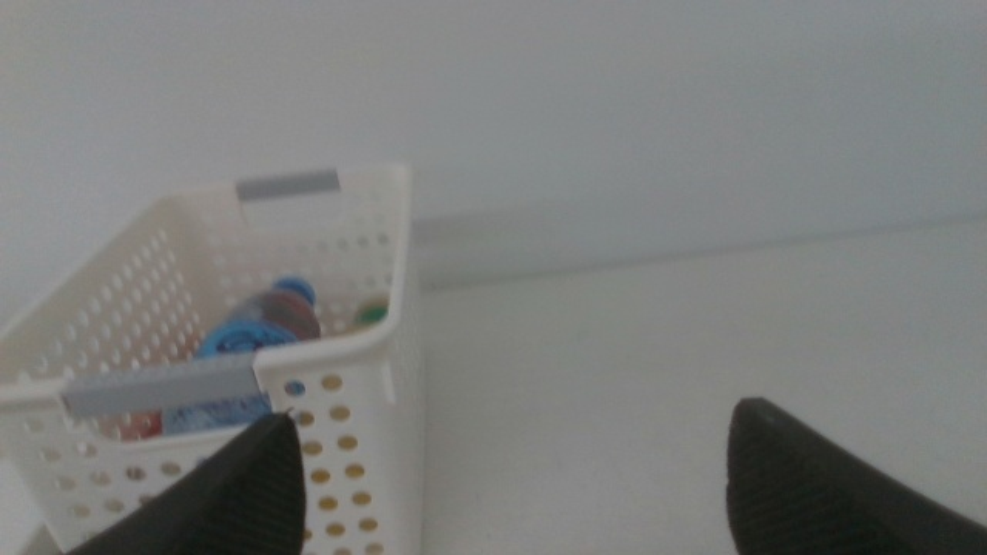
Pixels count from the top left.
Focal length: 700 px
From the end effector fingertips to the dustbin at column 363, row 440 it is 18.8cm.
